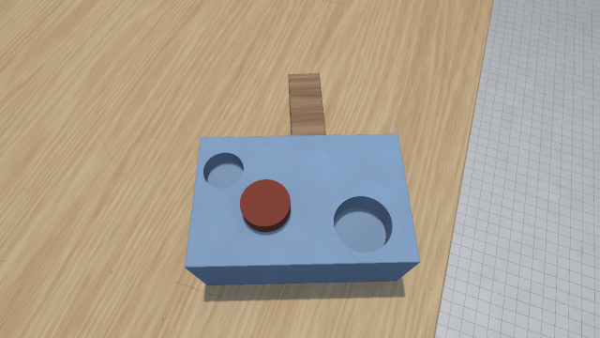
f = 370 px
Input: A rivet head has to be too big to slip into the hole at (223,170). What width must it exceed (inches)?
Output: Approx. 1.2 inches
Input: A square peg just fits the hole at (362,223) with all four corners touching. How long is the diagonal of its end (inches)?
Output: Approx. 1.7 inches
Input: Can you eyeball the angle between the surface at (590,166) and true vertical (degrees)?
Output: Approx. 90 degrees
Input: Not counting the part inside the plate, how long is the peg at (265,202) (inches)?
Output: Approx. 0.5 inches
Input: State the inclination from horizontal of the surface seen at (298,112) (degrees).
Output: Approx. 0 degrees
